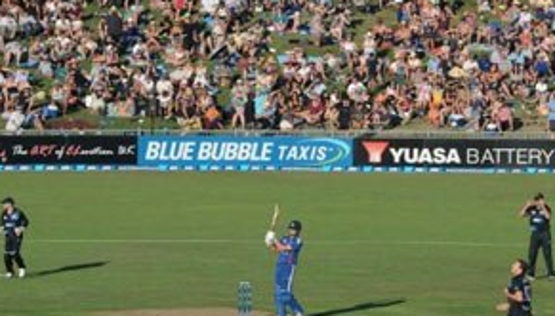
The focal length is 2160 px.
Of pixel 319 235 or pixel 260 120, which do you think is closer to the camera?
pixel 319 235

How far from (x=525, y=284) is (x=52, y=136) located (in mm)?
43789

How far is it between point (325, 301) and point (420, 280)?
4451 millimetres

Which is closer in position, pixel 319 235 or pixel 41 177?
pixel 319 235

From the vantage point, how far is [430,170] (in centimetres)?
7746

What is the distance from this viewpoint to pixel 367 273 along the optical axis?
51935mm

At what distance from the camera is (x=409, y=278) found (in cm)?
5083

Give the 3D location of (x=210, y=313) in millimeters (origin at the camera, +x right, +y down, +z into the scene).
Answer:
(-1367, 3190, 44600)

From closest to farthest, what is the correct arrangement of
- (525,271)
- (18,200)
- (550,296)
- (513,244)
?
(525,271)
(550,296)
(513,244)
(18,200)

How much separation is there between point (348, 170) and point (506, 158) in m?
5.68

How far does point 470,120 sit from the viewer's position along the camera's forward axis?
79303 millimetres

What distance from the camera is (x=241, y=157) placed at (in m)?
78.0

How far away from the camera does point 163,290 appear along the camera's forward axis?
48.6 meters

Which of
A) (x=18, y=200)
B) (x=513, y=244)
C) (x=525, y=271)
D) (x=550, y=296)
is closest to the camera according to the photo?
(x=525, y=271)

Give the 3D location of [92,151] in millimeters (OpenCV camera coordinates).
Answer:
(-6604, -241, 77785)

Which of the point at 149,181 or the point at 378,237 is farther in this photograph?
the point at 149,181

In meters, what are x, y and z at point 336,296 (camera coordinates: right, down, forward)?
(1.30, 3.04, 47.69)

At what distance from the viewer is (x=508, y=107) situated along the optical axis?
79541 mm

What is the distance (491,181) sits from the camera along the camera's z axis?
74.3 m

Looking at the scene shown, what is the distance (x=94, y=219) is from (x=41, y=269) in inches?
456

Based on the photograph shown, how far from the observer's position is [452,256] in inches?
2185

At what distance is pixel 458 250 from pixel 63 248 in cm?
1035

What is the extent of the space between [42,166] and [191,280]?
92.3 feet
